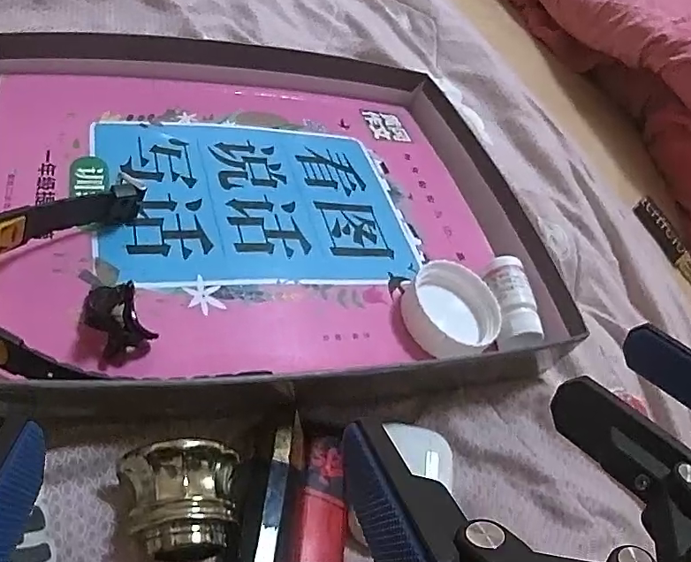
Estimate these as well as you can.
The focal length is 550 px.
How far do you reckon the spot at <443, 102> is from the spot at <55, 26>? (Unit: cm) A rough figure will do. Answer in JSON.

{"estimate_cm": 28}

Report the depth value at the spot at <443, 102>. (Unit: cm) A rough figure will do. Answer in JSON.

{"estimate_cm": 37}

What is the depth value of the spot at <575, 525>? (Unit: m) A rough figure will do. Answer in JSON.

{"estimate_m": 0.24}

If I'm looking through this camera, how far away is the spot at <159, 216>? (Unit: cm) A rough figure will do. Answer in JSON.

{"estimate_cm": 24}

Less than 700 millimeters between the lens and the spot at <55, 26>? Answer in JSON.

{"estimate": true}

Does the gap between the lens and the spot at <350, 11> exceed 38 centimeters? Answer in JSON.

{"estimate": true}

